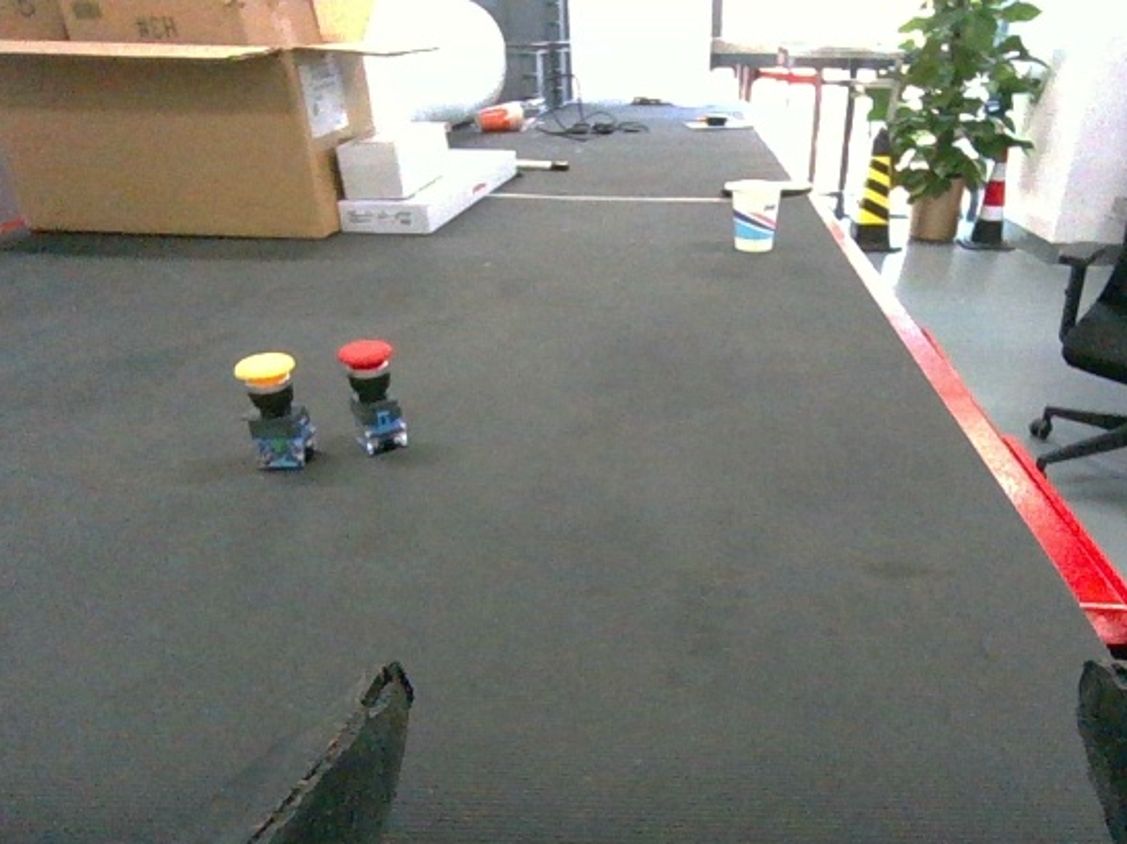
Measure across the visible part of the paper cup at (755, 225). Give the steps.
Real size ≈ 9.0 cm
Edge pixels: (755, 182), (755, 250)
Apparent size = 250 − 182 = 68 px
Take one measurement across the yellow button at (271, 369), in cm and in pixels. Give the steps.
Real size ≈ 3.7 cm
Edge pixels: (236, 369), (294, 369)
Apparent size = 294 − 236 = 58 px
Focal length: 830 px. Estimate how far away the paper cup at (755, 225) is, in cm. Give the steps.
Depth = focal length × real size ÷ apparent size = 830 × 9.0 ÷ 68 = 109.9 cm
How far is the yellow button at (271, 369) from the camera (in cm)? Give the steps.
Depth = focal length × real size ÷ apparent size = 830 × 3.7 ÷ 58 = 52.9 cm
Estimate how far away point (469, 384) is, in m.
0.747
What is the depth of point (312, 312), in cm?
91.6
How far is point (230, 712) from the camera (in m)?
0.393
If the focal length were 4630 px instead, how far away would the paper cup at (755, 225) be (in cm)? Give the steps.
Depth = focal length × real size ÷ apparent size = 4630 × 9.0 ÷ 68 = 612.8 cm
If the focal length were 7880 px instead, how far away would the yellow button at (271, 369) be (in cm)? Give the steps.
Depth = focal length × real size ÷ apparent size = 7880 × 3.7 ÷ 58 = 502.7 cm
